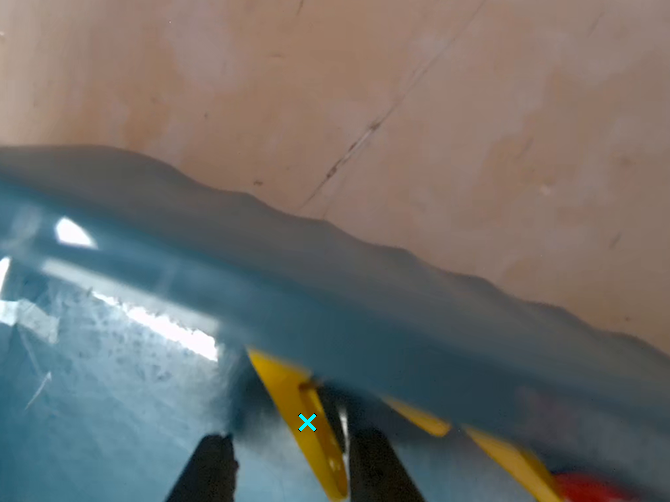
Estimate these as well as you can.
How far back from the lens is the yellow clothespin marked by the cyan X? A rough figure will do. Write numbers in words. Four inches
